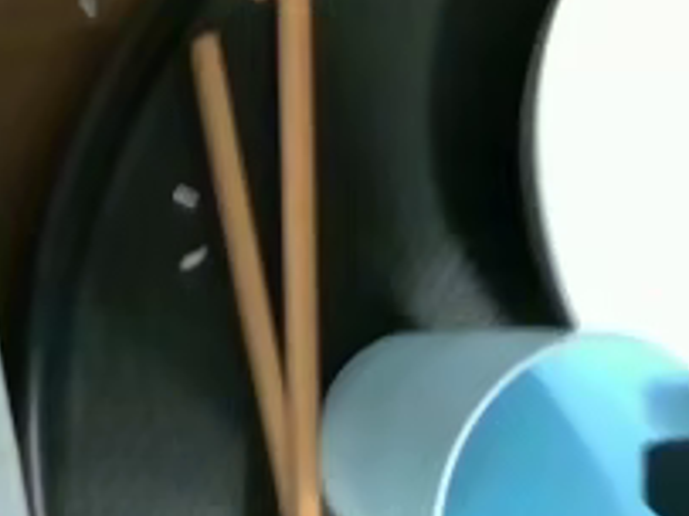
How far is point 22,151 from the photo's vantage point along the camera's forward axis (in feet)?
0.850

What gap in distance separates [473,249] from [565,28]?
65 millimetres

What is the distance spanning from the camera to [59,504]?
0.837 ft

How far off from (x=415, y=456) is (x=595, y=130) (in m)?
0.136

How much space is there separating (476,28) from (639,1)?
56 mm

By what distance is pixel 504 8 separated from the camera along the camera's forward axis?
310 millimetres

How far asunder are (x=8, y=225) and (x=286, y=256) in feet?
0.227

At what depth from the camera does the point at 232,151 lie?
10.69 inches

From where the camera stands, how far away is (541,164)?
0.295 meters

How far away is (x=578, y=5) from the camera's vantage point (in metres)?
0.302

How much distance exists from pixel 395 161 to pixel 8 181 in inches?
4.03

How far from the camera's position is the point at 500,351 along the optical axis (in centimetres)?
23.5

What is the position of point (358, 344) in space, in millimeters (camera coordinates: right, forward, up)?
(3, 297, -23)

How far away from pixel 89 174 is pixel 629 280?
6.53 inches

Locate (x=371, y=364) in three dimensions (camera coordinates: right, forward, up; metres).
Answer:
(0.006, 0.279, -0.027)

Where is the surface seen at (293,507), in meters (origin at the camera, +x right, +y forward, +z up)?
(-0.014, 0.288, -0.065)

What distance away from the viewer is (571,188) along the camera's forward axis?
0.322 meters

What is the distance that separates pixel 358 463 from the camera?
26.1 cm
